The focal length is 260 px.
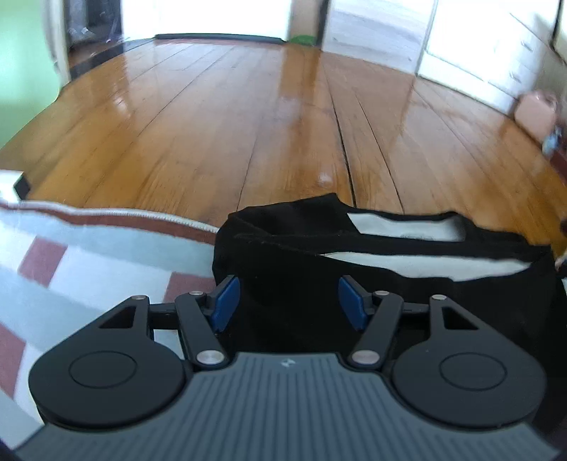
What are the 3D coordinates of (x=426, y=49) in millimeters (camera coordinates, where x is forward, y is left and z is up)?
(789, -598, 780)

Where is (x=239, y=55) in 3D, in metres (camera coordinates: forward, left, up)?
(0.761, 0.160, 0.623)

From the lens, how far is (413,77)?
34.33 inches

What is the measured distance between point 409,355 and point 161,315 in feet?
0.282

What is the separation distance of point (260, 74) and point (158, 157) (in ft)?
1.426

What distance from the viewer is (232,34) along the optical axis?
953mm

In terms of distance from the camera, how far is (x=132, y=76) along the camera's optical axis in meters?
0.625

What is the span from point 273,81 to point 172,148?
36.2 centimetres

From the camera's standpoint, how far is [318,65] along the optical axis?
0.739 meters

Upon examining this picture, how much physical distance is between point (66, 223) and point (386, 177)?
0.459m

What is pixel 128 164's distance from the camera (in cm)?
34.3

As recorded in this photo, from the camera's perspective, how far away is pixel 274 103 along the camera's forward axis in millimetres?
497

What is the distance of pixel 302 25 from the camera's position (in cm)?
88.1

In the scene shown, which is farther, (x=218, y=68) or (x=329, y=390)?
(x=218, y=68)

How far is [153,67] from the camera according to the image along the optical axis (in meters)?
0.672

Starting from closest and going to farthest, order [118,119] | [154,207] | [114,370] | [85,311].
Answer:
[114,370]
[85,311]
[154,207]
[118,119]

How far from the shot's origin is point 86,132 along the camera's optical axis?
1.327 ft

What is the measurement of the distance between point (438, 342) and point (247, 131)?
422 millimetres

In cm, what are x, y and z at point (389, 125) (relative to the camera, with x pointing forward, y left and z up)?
(49.7, -22.1, 23.2)

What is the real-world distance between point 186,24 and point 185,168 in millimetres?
1174

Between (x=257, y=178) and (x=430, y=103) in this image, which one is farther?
(x=430, y=103)

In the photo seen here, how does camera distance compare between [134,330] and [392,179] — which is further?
[392,179]

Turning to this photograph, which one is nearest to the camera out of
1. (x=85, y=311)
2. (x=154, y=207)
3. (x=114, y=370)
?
(x=114, y=370)
